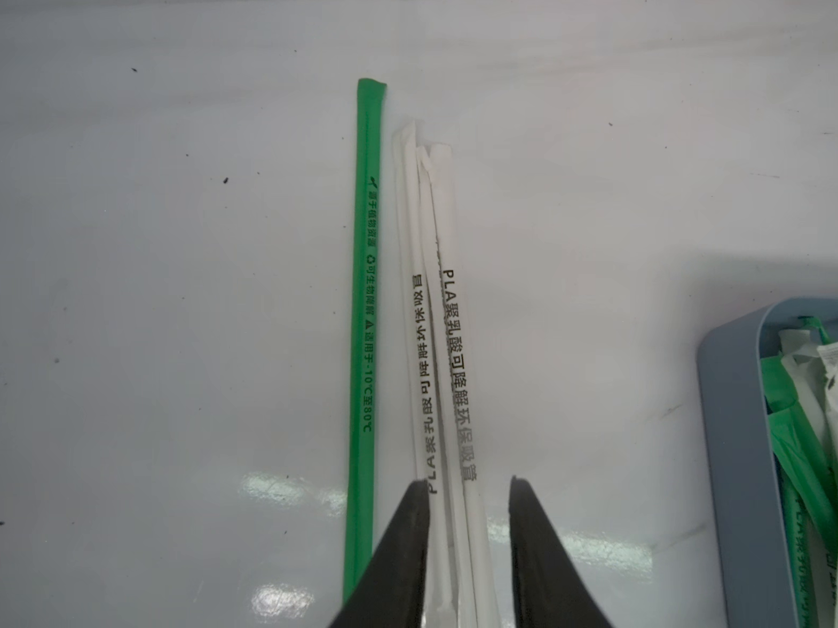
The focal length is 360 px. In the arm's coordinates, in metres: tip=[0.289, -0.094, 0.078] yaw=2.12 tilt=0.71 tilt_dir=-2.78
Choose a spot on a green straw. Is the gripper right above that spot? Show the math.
Green straw: pixel (365, 320)
Spot straight below the gripper: (448, 458)
Gap right in the image: about -0.039 m
Gap up in the image: about 0.058 m
Image right, in the arm's axes = (cos(yaw), sin(yaw)) = (cos(2.12), sin(2.12)) = (-0.522, 0.853)
Image up, in the arm's axes = (-sin(yaw), cos(yaw)) = (-0.853, -0.522)
Move = gap right * image right + gap up * image up = -0.039 * (-0.522, 0.853) + 0.058 * (-0.853, -0.522) = (-0.029, -0.064) m
Goal = tip + move = (0.289, -0.094) + (-0.029, -0.064) = (0.260, -0.158) m
Distance to move = sqrt((-0.029)^2 + (-0.064)^2) = 0.070 m
Lined up (within 0.02 m)? 0.070 >= 0.02, so no
